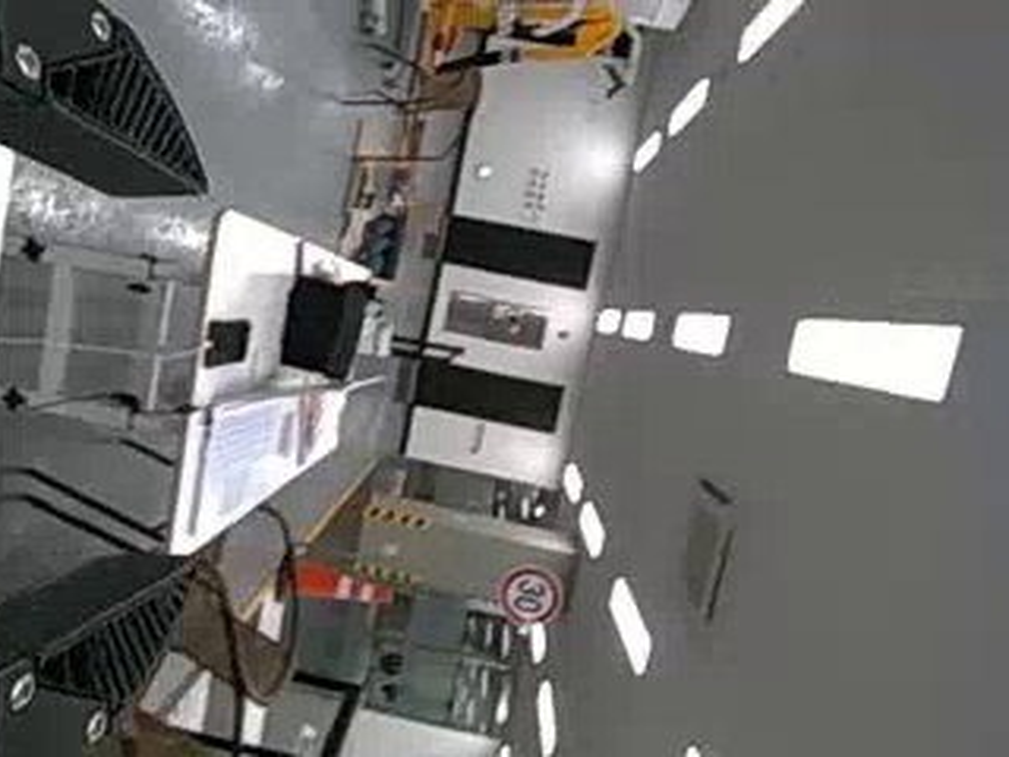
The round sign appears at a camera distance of 5.22 m.
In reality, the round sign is 0.48 m wide.
